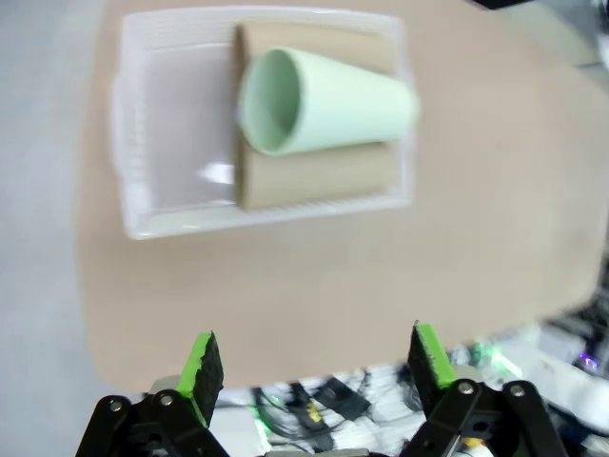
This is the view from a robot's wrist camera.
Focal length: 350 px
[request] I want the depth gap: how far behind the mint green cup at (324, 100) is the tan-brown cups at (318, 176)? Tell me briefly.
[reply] Around 0.086 m deeper.
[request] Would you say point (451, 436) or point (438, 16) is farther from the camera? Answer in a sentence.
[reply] It would be point (438, 16).
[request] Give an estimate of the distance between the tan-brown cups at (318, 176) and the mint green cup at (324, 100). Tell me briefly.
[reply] Approximately 0.096 m.
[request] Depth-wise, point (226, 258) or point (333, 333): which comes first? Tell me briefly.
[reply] Looks like point (226, 258).
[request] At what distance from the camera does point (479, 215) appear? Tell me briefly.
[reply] About 0.507 m.
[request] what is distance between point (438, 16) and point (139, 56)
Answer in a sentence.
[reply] The distance is about 0.414 m.
